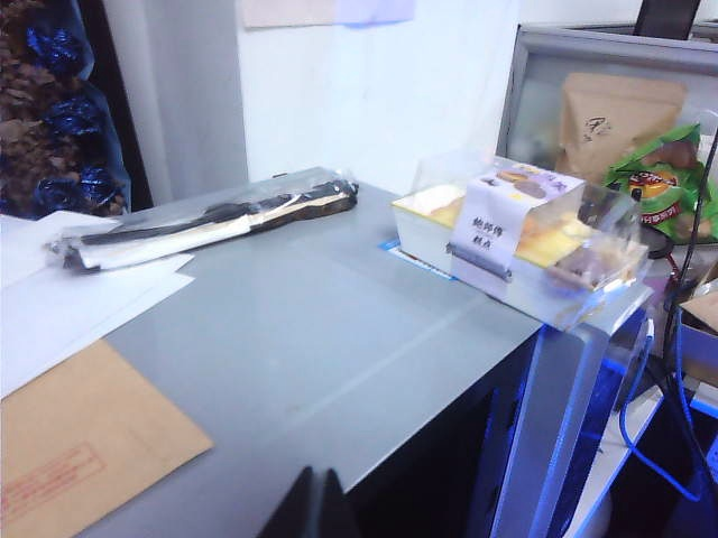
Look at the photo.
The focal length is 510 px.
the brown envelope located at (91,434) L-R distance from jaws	0.10 m to the left.
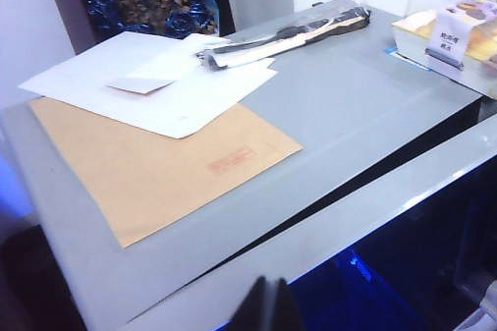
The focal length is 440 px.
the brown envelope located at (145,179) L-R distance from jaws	0.12 m to the left.
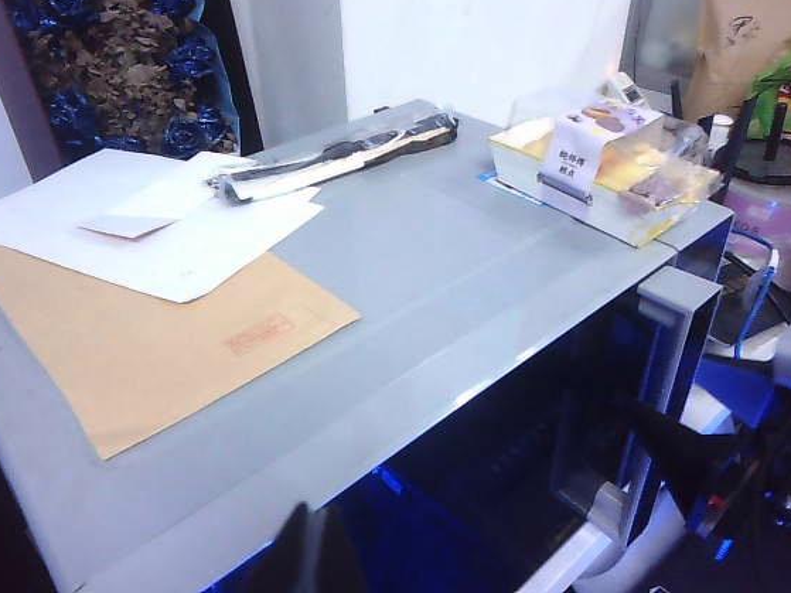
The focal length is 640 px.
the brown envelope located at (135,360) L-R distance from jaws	0.12 m to the left.
